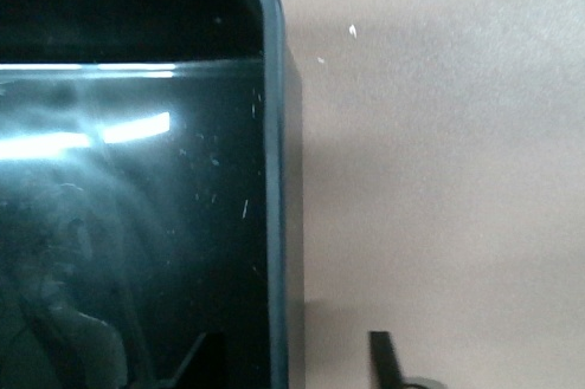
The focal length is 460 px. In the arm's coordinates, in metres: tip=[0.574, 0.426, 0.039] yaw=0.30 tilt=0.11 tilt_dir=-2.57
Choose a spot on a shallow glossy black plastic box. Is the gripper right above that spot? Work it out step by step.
Shallow glossy black plastic box: at (124, 115)
Where the gripper would land: (309, 312)
Gap right in the image ≈ -0.074 m
Gap up in the image ≈ 0.086 m
Image right, in the arm's axes = (cos(yaw), sin(yaw)) = (cos(0.30), sin(0.30)) = (0.955, 0.296)
Image up, in the arm's axes = (-sin(yaw), cos(yaw)) = (-0.296, 0.955)
Move = gap right · image right + gap up · image up = -0.074 · (0.955, 0.296) + 0.086 · (-0.296, 0.955) = (-0.096, 0.060) m
Goal = tip + move = (0.574, 0.426) + (-0.096, 0.060) = (0.478, 0.486) m
Length of the move = √((-0.096)² + 0.060²) = 0.113 m
Lined up (within 0.02 m)? 0.113 ≥ 0.02, so no
